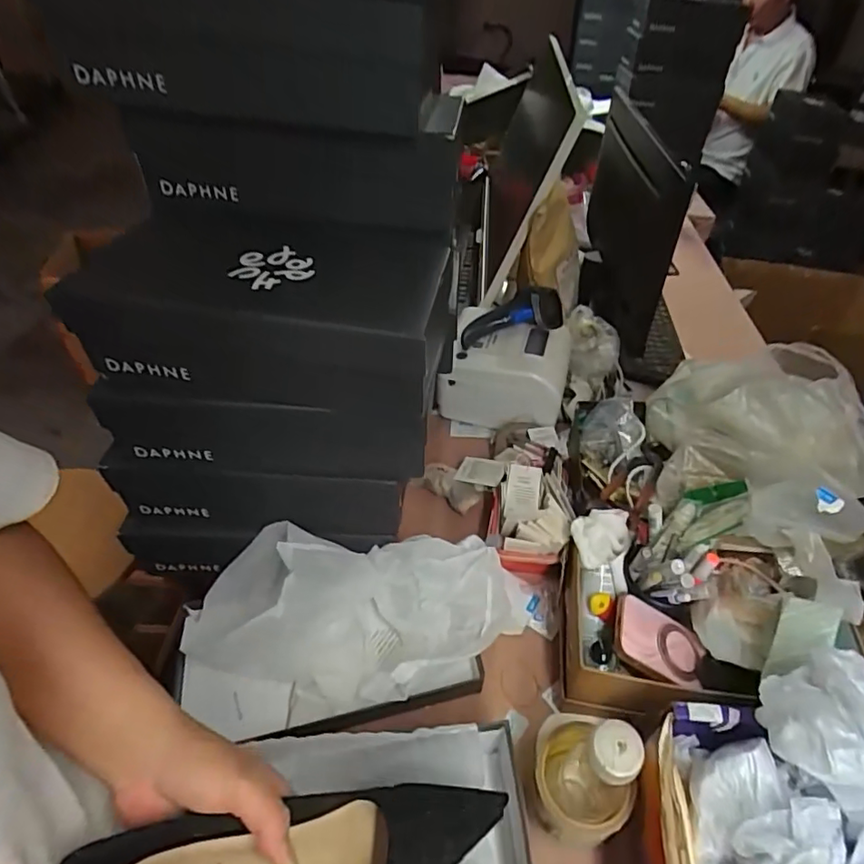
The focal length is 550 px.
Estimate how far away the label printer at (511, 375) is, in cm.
88.9
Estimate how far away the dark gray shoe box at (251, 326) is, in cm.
50.7
